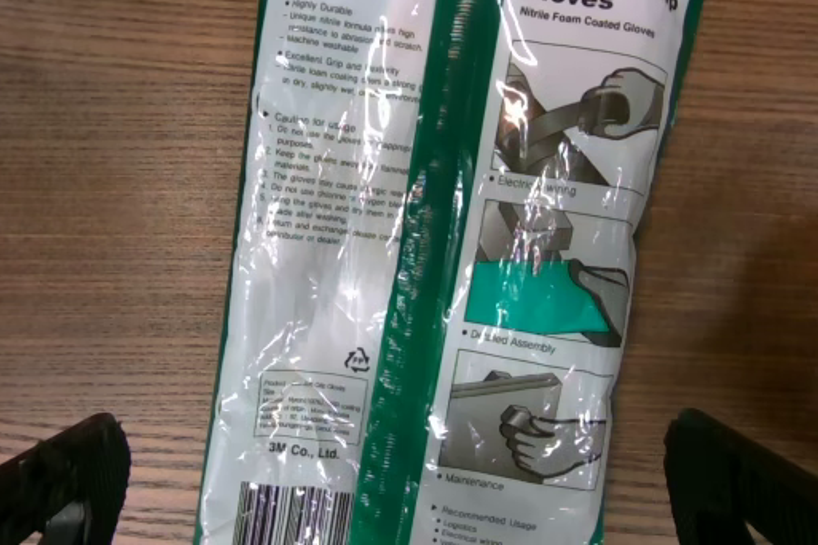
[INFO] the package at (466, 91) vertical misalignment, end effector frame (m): 0.049 up
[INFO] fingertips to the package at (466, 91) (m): 0.105
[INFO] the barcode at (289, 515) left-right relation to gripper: left
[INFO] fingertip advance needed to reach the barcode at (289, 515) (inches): 1.6
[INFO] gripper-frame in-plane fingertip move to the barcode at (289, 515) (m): 0.034 left, 0.075 down
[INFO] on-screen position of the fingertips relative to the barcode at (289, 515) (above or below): above
